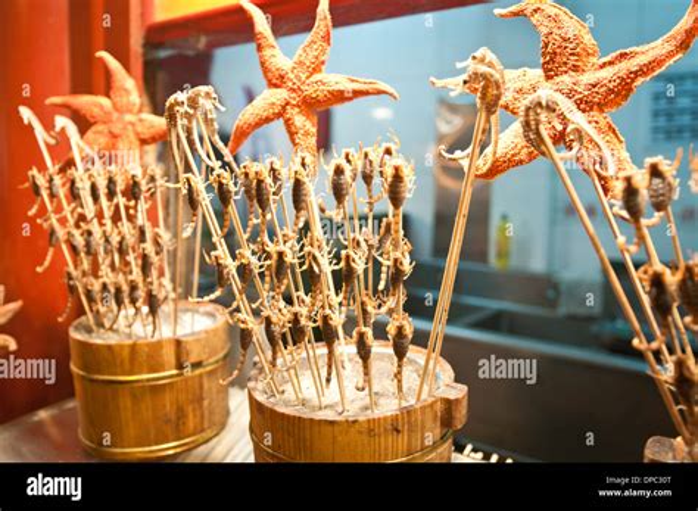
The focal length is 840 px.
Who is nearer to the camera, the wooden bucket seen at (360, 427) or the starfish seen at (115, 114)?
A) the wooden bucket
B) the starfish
A
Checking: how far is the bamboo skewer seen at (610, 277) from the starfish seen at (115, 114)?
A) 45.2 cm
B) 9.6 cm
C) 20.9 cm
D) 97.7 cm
A
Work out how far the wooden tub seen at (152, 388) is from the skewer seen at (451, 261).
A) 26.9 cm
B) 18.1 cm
A
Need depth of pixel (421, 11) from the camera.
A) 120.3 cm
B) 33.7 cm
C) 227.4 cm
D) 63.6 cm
D
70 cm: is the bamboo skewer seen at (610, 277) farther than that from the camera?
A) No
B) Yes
A
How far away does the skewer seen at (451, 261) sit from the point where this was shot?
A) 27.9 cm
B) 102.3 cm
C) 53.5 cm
C
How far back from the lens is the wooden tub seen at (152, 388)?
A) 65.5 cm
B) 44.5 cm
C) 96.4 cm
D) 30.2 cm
A
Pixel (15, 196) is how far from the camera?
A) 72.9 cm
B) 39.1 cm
A
